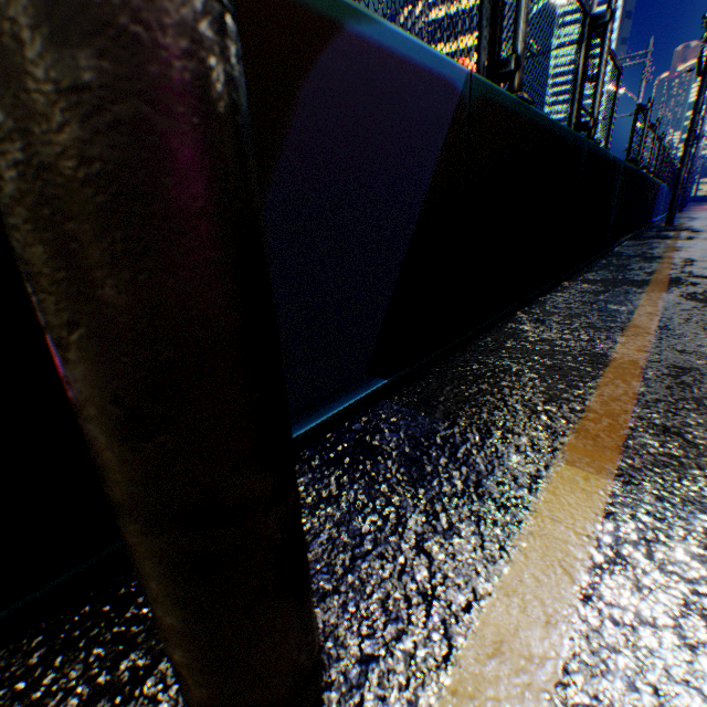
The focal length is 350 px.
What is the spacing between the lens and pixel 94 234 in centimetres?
24

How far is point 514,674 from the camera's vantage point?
0.58 meters

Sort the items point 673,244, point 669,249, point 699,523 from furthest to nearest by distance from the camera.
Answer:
point 673,244 → point 669,249 → point 699,523

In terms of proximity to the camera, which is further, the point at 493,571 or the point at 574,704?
the point at 493,571

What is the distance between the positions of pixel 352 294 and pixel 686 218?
20383mm

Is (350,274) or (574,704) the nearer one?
(574,704)

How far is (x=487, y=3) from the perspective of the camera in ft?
7.06

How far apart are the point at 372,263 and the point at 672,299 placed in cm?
271

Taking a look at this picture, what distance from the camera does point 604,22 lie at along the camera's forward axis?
362 cm

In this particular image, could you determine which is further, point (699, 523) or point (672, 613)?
point (699, 523)

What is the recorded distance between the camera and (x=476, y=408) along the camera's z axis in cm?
138

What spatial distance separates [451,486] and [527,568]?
27 cm

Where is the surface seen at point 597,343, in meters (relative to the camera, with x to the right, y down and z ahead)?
(1.35, -0.06, 1.96)

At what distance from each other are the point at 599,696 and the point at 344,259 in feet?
4.10

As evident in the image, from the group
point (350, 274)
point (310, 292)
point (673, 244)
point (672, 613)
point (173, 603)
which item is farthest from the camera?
point (673, 244)

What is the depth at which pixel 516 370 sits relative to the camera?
5.51 ft

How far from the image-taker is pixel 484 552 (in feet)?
2.60

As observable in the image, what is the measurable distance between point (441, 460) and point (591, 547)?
16.4 inches

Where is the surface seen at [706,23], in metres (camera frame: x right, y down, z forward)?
(8.99, -8.40, 9.00)

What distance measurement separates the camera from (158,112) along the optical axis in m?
0.23

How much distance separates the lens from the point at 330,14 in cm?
107

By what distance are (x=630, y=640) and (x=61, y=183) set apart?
3.25 ft

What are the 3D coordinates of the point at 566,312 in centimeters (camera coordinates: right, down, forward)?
(155, -30, 257)
